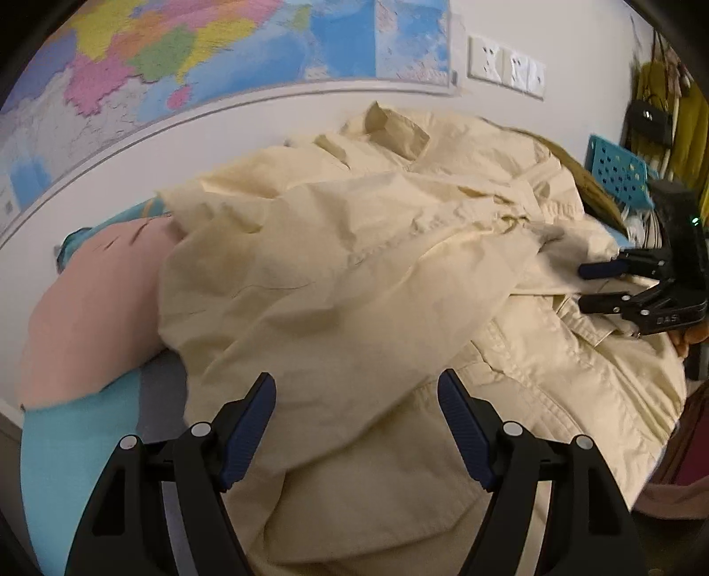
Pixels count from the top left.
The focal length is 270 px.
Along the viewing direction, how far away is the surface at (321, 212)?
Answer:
0.191 m, roughly.
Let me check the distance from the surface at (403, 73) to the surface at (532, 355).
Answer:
They're about 0.407 m apart.
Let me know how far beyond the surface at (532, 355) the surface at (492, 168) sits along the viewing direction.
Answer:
Around 0.120 m deeper.
